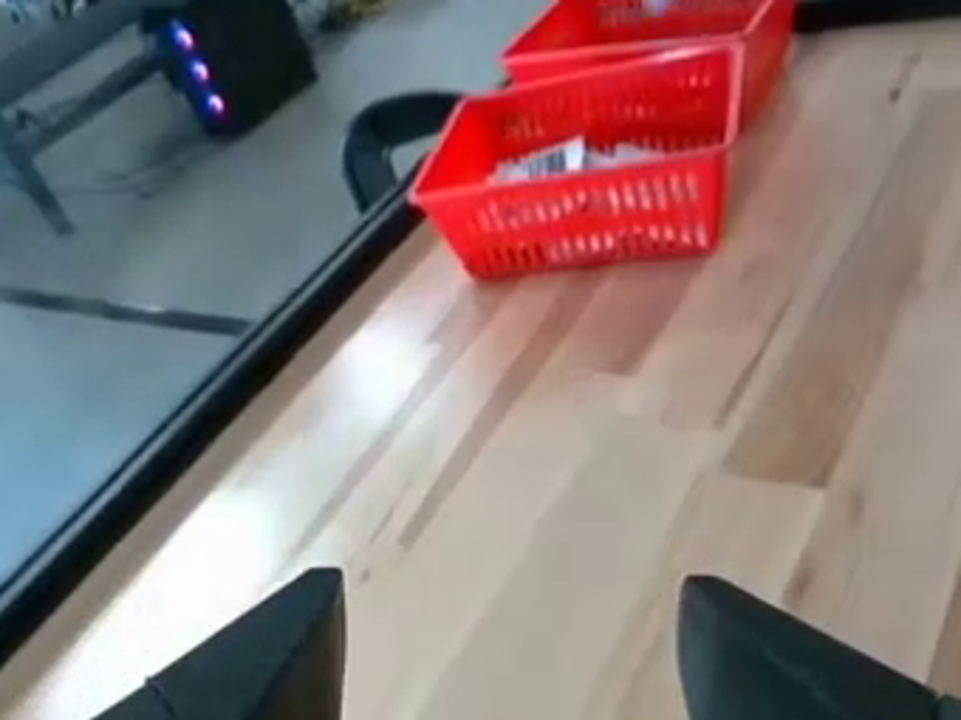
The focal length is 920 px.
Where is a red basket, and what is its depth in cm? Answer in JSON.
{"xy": [637, 213], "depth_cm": 41.9}
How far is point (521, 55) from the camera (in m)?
0.559
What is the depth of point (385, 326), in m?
0.473
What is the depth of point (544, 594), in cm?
31.4
